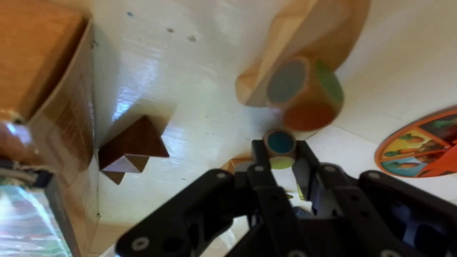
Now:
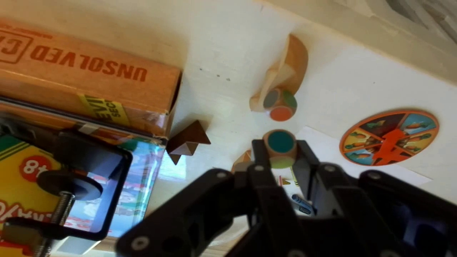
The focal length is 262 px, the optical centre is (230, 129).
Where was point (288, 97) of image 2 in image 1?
[326, 78]
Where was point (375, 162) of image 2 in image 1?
[422, 174]
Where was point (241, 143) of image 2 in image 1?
[224, 149]
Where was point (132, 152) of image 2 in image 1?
out of view
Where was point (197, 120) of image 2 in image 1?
[144, 116]
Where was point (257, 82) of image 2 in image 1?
[251, 45]
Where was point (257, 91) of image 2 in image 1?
[251, 64]
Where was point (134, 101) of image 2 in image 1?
out of view
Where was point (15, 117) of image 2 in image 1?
out of view
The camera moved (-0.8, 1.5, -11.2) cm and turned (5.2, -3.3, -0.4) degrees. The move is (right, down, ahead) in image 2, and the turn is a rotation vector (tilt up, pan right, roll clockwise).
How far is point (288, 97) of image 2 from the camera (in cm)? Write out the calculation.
Same point in image 1: (326, 78)
Lens distortion: small
With the camera's turn undone = (326, 78) rotated by (-5.2, 3.3, 0.4) degrees = (342, 102)
Shift in x = 342 - 288 = 54 px
Pixels from centre = 342 - 230 = 112 px
Depth = (focal length × move right - pixels from centre × move ahead) / shift = (262 × (-0.8) - 112 × (-11.2)) / 54 = (-209.6 - (-1254.4)) / 54 = 1044.8 / 54 = 19.3 cm
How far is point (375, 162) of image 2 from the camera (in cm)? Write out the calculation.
Same point in image 1: (422, 174)
Lens distortion: small
With the camera's turn undone = (422, 174) rotated by (-5.2, 3.3, 0.4) degrees = (450, 203)
Shift in x = 450 - 375 = 75 px
Pixels from centre = 450 - 230 = 220 px
Depth = (focal length × move right - pixels from centre × move ahead) / shift = (262 × (-0.8) - 220 × (-11.2)) / 75 = (-209.6 - (-2464)) / 75 = 2254.4 / 75 = 30.1 cm
